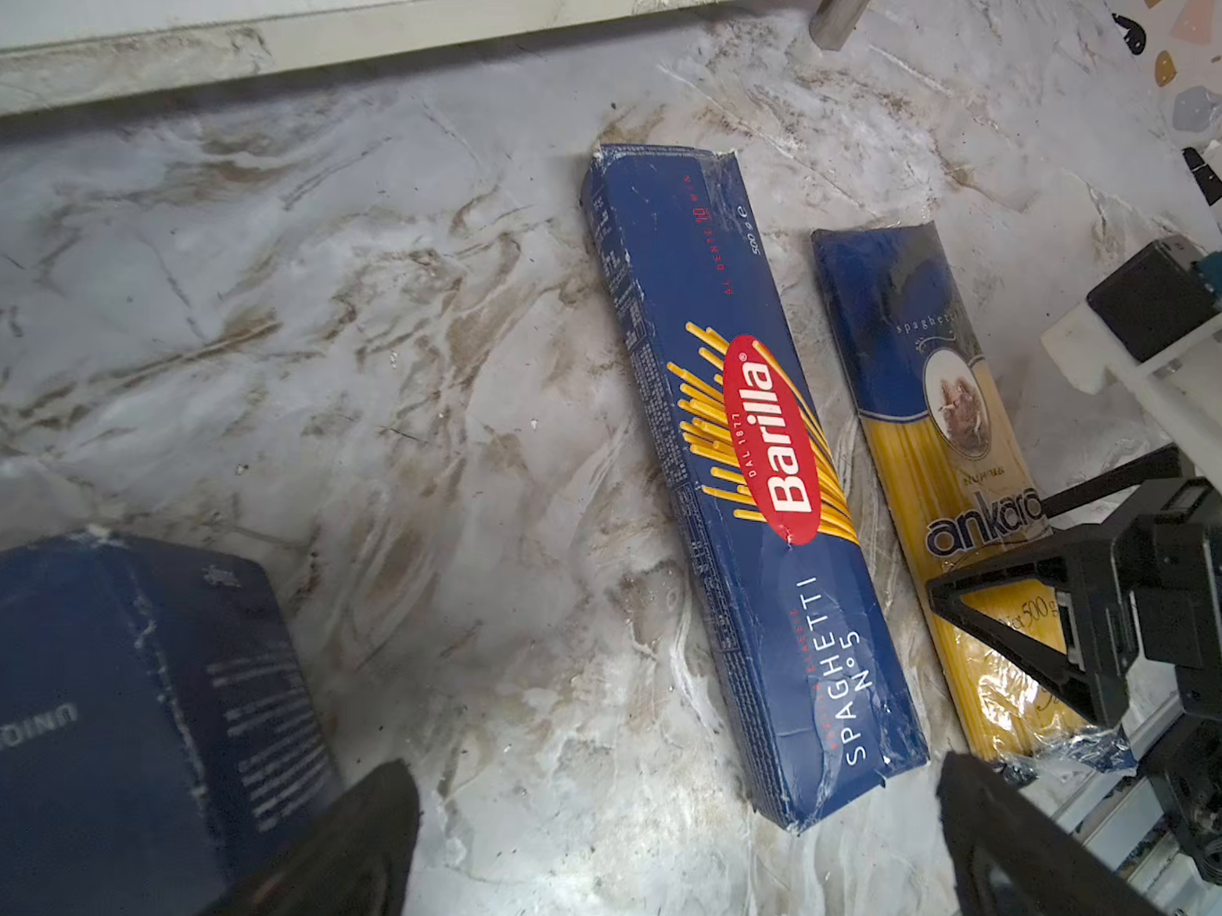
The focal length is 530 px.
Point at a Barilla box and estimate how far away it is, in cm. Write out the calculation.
Location: (807, 662)
Edge pixels: (661, 147), (847, 802)
Size in the image = √((847 − 661)² + (802 − 147)²) = 681 px
Real size ≈ 26.1 cm
Depth = focal length × real size / size in the image = 530 × 26.1 / 681 = 20.3 cm
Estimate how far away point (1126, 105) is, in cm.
43.7
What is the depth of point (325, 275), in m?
0.208
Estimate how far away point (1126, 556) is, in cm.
18.2
